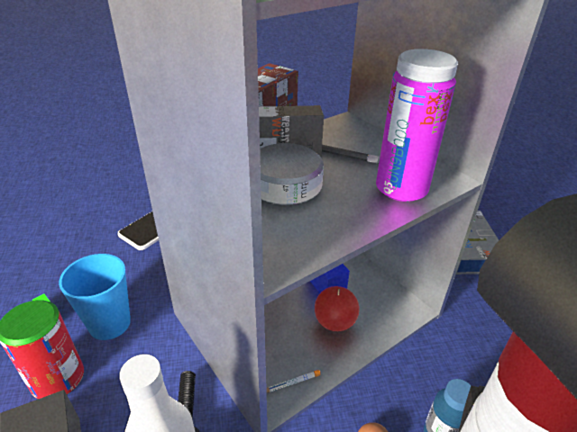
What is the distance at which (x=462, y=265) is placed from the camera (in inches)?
29.65

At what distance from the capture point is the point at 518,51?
1.478 feet

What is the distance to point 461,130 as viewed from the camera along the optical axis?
0.54 metres

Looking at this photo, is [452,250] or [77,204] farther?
[77,204]

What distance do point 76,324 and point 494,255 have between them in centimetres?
62.0

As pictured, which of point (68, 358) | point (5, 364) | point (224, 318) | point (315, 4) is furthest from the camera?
point (5, 364)

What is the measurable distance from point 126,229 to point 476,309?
0.61m

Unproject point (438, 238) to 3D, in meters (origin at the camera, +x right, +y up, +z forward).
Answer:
(0.208, -0.032, 0.630)

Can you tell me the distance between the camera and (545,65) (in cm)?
157.7

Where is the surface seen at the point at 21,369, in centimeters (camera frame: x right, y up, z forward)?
(-31.4, -18.0, 53.4)

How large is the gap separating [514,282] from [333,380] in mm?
412

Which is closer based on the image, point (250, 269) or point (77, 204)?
point (250, 269)

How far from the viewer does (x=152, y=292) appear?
72.3 cm

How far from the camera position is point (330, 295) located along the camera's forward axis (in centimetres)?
63.6

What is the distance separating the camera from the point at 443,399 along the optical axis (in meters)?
0.50

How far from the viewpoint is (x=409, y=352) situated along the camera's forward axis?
2.109 ft

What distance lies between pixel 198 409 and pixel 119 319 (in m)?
0.17
